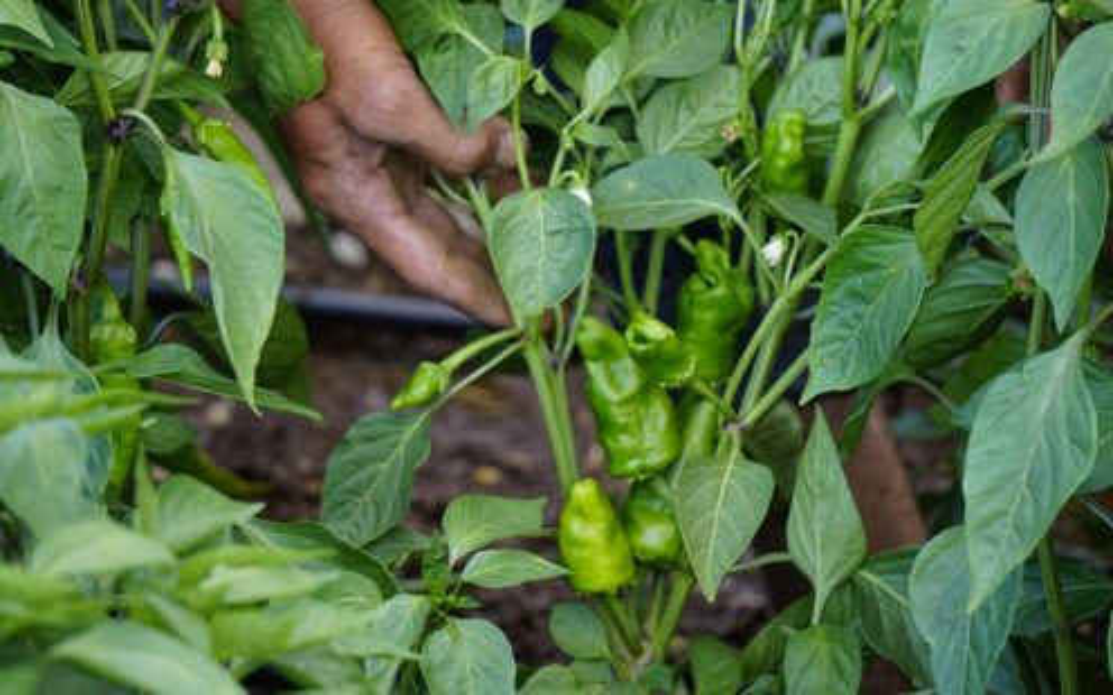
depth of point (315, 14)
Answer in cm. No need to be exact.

That's 133 centimetres.

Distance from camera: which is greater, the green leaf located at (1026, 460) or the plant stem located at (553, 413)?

The plant stem sits farther back.

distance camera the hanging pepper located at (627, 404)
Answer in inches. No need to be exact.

That's 53 inches.

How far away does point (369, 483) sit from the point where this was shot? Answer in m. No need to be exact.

Estimated at 1.33 metres.

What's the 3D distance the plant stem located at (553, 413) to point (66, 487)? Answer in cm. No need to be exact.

About 43 centimetres.

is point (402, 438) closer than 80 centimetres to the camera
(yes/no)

No.

